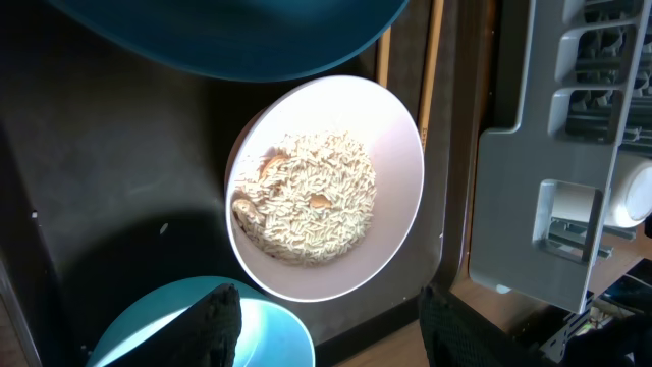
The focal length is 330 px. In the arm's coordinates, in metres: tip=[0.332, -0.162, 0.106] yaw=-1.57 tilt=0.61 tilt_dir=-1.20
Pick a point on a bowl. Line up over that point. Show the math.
Bowl: pixel (396, 184)
Going straight down, the gripper lands at: (219, 202)
Error right in the image: about 0.101 m
Error up in the image: about 0.006 m
Image right, in the arm's axes = (cos(yaw), sin(yaw)) = (cos(-1.57), sin(-1.57)) = (0.001, -1.000)
Image up, in the arm's axes = (-sin(yaw), cos(yaw)) = (1.000, 0.001)
Move = error right * image right + error up * image up = 0.101 * (0.001, -1.000) + 0.006 * (1.000, 0.001) = (0.006, -0.101) m
Goal = tip + move = (0.332, -0.162) + (0.006, -0.101) = (0.338, -0.263) m
Length of the move = sqrt(0.006^2 + (-0.101)^2) = 0.101 m
Already lined up (within 0.02 m)? 0.101 >= 0.02, so no
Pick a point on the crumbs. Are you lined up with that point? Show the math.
Crumbs: pixel (319, 202)
Going straight down, the gripper lands at: (219, 202)
Error right in the image: about 0.056 m
Error up in the image: about -0.005 m
Image right, in the arm's axes = (cos(yaw), sin(yaw)) = (cos(-1.57), sin(-1.57)) = (0.001, -1.000)
Image up, in the arm's axes = (-sin(yaw), cos(yaw)) = (1.000, 0.001)
Move = error right * image right + error up * image up = 0.056 * (0.001, -1.000) + (-0.005) * (1.000, 0.001) = (-0.005, -0.056) m
Goal = tip + move = (0.332, -0.162) + (-0.005, -0.056) = (0.327, -0.218) m
Length of the move = sqrt((-0.005)^2 + (-0.056)^2) = 0.056 m
Lined up (within 0.02 m)? 0.056 >= 0.02, so no
